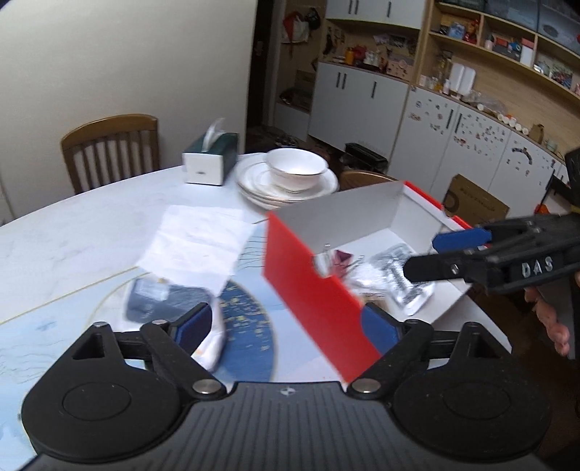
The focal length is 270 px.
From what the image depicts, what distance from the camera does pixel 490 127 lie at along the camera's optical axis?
1268 mm

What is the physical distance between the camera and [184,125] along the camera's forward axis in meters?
1.15

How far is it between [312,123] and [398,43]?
1205mm

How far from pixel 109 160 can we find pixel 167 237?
0.90 metres

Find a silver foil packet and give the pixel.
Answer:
[406,283]

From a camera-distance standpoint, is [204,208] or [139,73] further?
[139,73]

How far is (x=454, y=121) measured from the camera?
4.786 ft

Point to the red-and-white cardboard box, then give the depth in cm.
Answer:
(315, 290), 27.4 cm

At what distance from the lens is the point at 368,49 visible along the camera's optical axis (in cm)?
202.3

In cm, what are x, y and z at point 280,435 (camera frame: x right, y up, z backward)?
(-0.1, -3.8, -4.3)

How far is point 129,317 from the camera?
0.800 ft

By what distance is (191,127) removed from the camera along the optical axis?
117.8cm

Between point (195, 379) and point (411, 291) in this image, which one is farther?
point (411, 291)

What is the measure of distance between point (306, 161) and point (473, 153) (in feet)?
5.16

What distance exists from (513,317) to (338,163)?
2031 millimetres

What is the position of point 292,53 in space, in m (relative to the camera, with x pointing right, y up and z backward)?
(0.064, 2.048, -2.441)

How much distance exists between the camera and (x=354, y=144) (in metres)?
2.18

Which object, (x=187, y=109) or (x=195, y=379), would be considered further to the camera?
(x=187, y=109)

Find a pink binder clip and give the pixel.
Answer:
(341, 259)

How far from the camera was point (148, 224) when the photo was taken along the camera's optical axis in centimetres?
43.7
